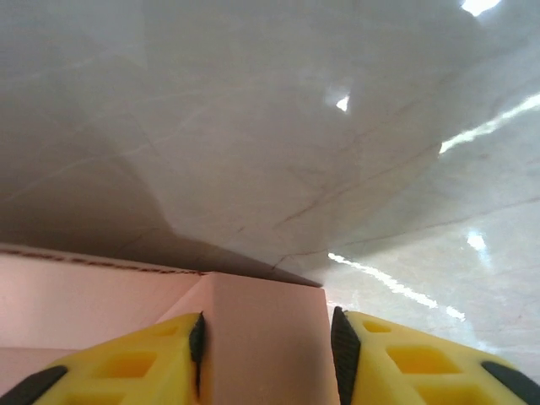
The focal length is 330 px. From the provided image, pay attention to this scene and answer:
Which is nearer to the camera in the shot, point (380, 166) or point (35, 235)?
point (380, 166)

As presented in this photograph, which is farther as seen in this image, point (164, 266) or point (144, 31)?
point (164, 266)

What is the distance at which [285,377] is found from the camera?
0.275 ft

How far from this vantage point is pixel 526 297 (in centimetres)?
10.4

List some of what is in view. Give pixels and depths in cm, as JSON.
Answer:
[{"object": "paper box", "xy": [261, 316], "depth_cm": 8.9}]

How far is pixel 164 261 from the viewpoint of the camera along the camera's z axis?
0.104 meters

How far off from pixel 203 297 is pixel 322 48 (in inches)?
2.76

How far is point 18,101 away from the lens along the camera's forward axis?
56 mm

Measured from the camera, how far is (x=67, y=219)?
0.088 m

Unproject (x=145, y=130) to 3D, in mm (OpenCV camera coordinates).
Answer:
(-22, -13, 59)

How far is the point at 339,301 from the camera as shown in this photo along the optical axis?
120 millimetres

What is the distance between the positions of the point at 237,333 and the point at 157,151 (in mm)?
49

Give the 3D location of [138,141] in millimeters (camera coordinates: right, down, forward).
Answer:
(-24, -12, 62)

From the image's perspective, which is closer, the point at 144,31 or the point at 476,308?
the point at 144,31

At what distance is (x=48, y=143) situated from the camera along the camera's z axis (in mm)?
64

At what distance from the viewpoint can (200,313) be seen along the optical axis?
0.088 metres

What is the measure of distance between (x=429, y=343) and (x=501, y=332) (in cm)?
9.5
